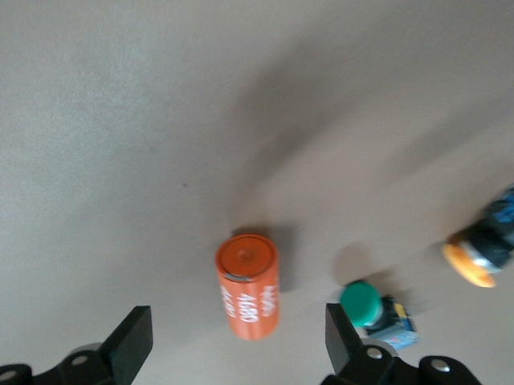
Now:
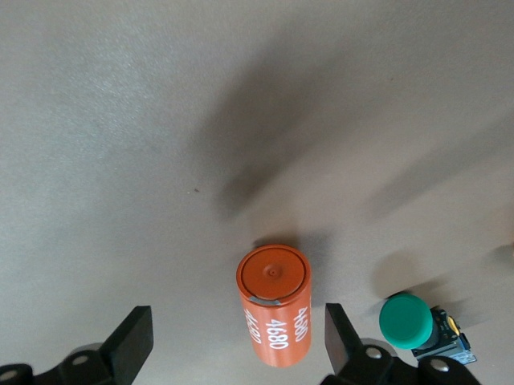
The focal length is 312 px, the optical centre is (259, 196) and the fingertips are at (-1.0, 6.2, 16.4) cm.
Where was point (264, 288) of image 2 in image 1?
[238, 267]
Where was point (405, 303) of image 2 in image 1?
[360, 289]
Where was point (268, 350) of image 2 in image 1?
[240, 323]
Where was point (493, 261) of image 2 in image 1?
[432, 255]
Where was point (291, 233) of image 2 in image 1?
[264, 224]
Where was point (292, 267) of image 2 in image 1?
[261, 251]
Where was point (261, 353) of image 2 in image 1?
[235, 327]
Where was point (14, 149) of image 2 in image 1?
[37, 145]
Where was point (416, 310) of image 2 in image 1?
[367, 295]
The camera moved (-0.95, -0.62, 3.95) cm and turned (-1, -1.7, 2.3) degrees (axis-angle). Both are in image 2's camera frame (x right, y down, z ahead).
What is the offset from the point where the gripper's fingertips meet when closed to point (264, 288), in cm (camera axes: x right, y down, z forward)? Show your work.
Same point in image 1: (238, 267)
Lens distortion: small
Without the rotation = (238, 267) rotated by (1, 1.7, -2.3) degrees = (250, 262)
Parallax in y = 262 - 288 = -26 px
Pixels from centre = 262 - 196 = 66 px
Depth = (focal length * move down - pixels from centre * move ahead) / parallax = (312 * (-0.62) - 66 * 3.95) / (-26) = (-193.44 - 260.7) / (-26) = -454.14 / (-26) = 17.5 cm
Right of the camera = (x - centre x) * depth / focal length = (264 - 259) * 17.5 / 312 = 0.3 cm
Down from the camera = (y - centre y) * depth / focal length = (288 - 196) * 17.5 / 312 = 5.2 cm
Offset = (right, down, depth) - fingertips = (0.3, 5.2, 17.5) - (-1.0, 6.2, 16.4) = (1.3, -1.0, 1.1) cm
Would closing now pinch that exact spot? maybe
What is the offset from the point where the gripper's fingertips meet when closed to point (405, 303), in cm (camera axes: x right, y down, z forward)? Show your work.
Same point in image 1: (360, 289)
Lens distortion: small
Without the rotation = (360, 289) rotated by (1, 1.7, -2.3) degrees = (373, 280)
Parallax in x = 373 - 405 = -32 px
Pixels from centre = 373 - 259 = 114 px
Depth = (focal length * move right - pixels from centre * move ahead) / parallax = (312 * (-0.95) - 114 * 3.95) / (-32) = (-296.4 - 450.3) / (-32) = -746.7 / (-32) = 23.3 cm
Right of the camera = (x - centre x) * depth / focal length = (405 - 259) * 23.3 / 312 = 10.9 cm
Down from the camera = (y - centre y) * depth / focal length = (303 - 196) * 23.3 / 312 = 8.0 cm
Offset = (right, down, depth) - fingertips = (10.9, 8.0, 23.3) - (-1.0, 6.2, 16.4) = (11.9, 1.8, 6.9) cm
Would closing now pinch that exact spot? no
